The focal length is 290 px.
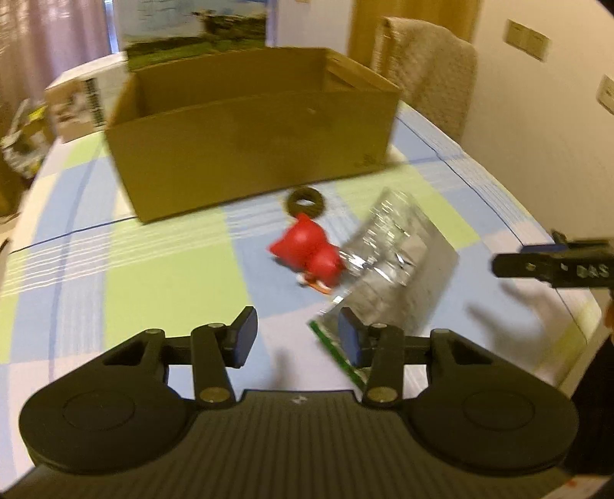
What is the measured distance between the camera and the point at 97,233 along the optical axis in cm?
29.2

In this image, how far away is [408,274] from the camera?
0.701 ft

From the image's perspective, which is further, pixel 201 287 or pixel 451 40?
pixel 451 40

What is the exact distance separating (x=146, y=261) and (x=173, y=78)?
29.0cm

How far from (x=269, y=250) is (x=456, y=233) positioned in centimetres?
23.5

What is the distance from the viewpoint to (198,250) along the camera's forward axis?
0.289m

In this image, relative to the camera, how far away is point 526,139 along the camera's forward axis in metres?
0.668

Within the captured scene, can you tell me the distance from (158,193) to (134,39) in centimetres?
33.6

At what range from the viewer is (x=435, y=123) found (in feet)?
2.827

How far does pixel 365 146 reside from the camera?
34.5cm

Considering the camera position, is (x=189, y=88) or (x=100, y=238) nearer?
(x=100, y=238)

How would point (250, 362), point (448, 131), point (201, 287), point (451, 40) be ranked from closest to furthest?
1. point (250, 362)
2. point (201, 287)
3. point (451, 40)
4. point (448, 131)

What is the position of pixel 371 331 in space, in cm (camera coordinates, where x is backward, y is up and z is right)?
(-10.3, -3.4, 2.8)

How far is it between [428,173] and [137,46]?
0.545 metres

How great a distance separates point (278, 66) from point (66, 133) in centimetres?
44.8

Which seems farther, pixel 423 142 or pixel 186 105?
pixel 423 142

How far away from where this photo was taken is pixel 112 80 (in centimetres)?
38.6

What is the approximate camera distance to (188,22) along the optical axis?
36.0 centimetres

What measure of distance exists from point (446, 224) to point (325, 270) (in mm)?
195

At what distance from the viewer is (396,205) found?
215 millimetres

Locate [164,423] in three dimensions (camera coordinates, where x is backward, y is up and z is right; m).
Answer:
(-0.047, -0.038, -0.028)

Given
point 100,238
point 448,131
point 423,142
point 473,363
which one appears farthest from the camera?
point 448,131

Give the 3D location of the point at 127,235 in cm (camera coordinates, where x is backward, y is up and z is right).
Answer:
(-29.5, 1.0, -20.1)
